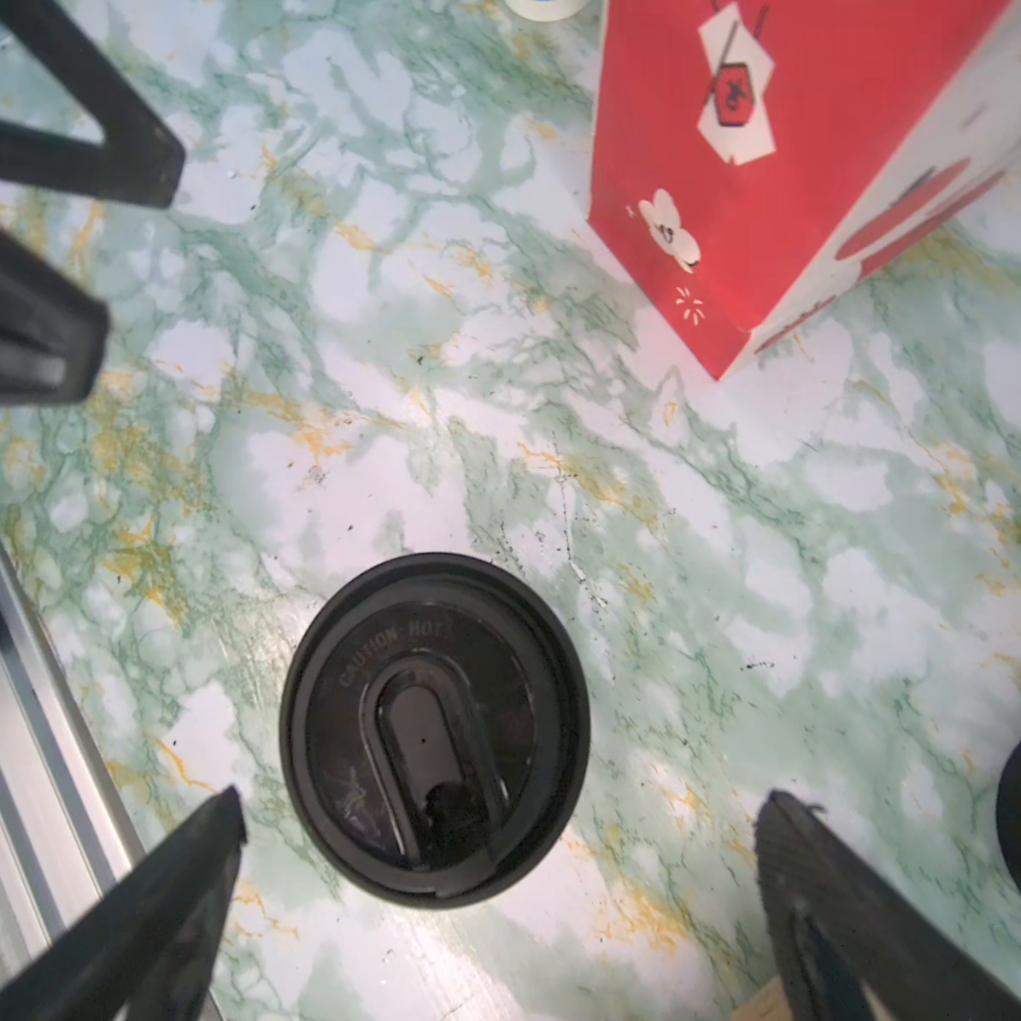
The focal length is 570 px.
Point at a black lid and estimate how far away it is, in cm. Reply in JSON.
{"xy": [435, 728], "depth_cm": 14.9}
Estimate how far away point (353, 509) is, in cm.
29.0
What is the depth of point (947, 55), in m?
0.116
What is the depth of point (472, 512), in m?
0.284
